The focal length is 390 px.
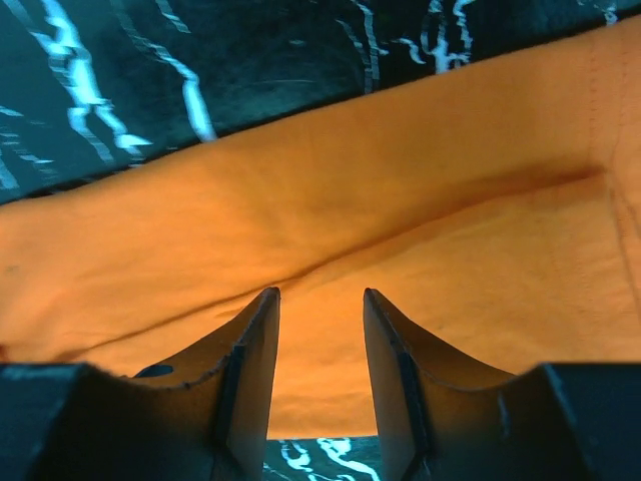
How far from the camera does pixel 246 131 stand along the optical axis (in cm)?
14.8

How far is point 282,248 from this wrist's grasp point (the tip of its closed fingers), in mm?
35

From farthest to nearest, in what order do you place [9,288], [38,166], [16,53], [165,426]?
[9,288]
[38,166]
[16,53]
[165,426]

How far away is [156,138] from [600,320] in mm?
196

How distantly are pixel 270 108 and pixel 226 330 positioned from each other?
8.3cm

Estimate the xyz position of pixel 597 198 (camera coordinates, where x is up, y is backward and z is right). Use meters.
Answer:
(0.016, -0.132, 0.093)

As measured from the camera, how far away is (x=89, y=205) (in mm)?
187

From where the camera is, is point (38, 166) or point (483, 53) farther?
point (38, 166)

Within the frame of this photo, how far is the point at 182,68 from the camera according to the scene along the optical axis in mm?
141

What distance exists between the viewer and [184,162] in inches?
6.36

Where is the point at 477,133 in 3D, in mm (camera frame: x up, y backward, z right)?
(37, -130, 51)

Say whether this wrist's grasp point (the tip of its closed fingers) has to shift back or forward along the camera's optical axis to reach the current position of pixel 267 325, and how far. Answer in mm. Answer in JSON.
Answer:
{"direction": "back", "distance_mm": 36}

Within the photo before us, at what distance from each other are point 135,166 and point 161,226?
0.095 feet

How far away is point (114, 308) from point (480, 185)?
0.667 ft

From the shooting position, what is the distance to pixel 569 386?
33mm

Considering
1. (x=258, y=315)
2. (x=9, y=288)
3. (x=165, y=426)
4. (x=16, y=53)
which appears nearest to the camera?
(x=165, y=426)

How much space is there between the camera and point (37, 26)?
143 millimetres

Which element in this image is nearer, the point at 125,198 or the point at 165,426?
the point at 165,426

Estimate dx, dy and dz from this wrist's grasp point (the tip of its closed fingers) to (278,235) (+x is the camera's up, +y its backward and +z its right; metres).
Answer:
(0.023, -0.022, -0.018)

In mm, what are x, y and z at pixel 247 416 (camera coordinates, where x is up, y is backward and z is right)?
(-38, -86, -17)

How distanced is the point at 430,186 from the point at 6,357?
12.54 inches

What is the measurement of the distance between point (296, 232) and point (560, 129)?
0.10 meters

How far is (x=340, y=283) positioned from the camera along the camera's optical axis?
17.8 centimetres

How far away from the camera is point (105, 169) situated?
0.570 ft

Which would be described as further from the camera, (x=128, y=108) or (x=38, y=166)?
(x=38, y=166)

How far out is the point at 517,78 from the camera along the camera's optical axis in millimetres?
119

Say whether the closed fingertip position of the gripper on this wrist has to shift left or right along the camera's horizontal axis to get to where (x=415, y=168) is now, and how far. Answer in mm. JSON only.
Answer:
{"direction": "right", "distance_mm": 35}
